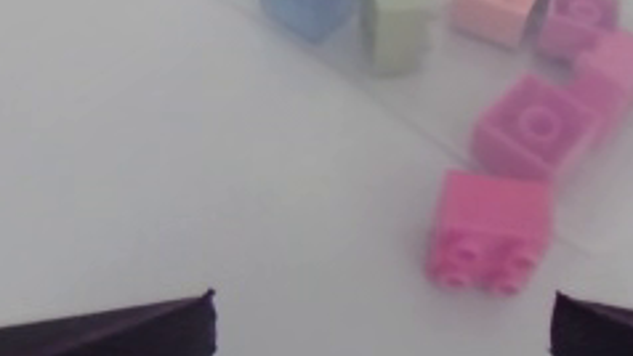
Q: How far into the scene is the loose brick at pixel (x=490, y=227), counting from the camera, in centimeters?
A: About 16.1cm
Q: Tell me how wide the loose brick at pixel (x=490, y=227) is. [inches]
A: About 1.3in
